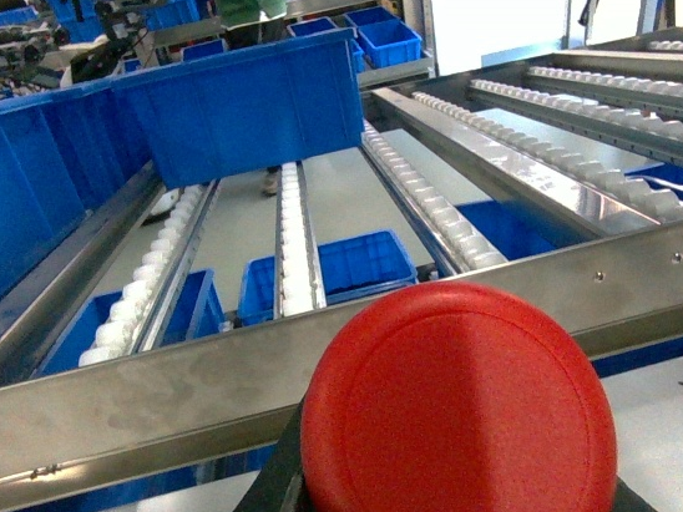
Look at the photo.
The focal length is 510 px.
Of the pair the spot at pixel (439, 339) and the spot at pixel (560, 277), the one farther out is the spot at pixel (560, 277).
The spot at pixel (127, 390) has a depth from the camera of 31.3 cm.
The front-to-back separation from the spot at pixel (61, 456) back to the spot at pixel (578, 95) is 67.4 cm.
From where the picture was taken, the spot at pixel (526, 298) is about 31.7 cm away.
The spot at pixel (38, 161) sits 62.3 cm from the camera.
